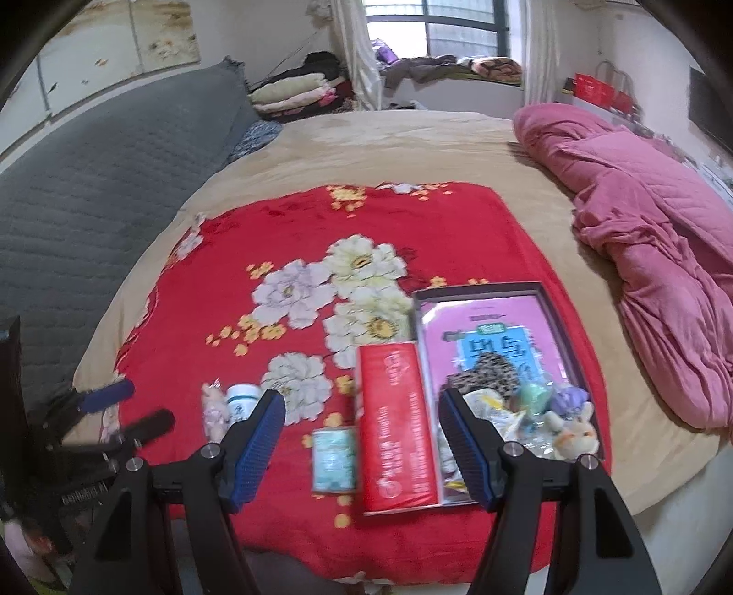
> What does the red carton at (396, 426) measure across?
6.9 centimetres.
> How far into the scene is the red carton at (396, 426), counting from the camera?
25.2 centimetres.
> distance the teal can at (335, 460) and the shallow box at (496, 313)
31.8 centimetres.
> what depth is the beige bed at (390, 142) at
95.4 centimetres.
